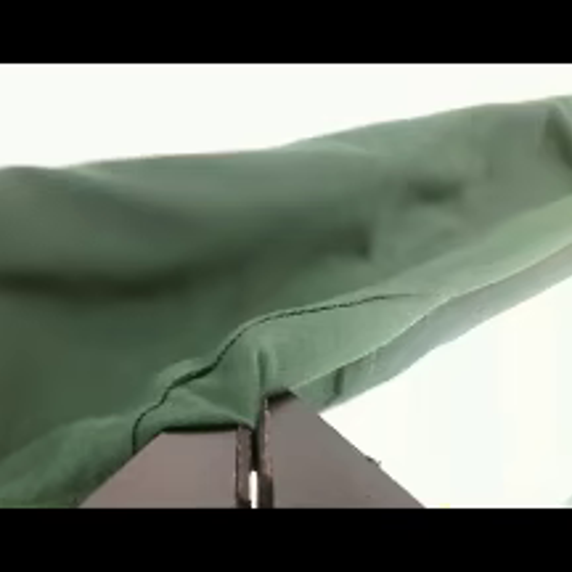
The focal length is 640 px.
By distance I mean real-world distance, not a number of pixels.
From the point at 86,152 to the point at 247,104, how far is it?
0.290 feet

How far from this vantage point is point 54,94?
0.229 meters

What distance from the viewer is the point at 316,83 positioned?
0.330 metres

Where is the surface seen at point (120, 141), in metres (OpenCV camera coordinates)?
(-0.066, -0.057, 0.251)

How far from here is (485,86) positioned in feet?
1.481

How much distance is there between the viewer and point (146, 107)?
0.849 feet

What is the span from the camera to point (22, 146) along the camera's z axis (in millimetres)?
223

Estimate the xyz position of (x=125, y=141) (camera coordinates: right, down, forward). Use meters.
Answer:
(-0.064, -0.058, 0.253)

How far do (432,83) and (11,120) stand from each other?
273 millimetres

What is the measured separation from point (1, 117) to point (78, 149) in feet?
0.100

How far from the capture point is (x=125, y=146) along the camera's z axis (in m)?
0.254

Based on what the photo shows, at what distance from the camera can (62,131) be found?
23.3cm

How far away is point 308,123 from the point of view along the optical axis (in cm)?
32.9

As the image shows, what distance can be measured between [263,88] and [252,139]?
25 millimetres

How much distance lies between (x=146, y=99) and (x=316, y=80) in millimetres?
106

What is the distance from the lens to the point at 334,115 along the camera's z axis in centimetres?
34.3

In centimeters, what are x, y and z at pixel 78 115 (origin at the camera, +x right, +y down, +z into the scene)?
(-7.8, -6.4, 23.7)
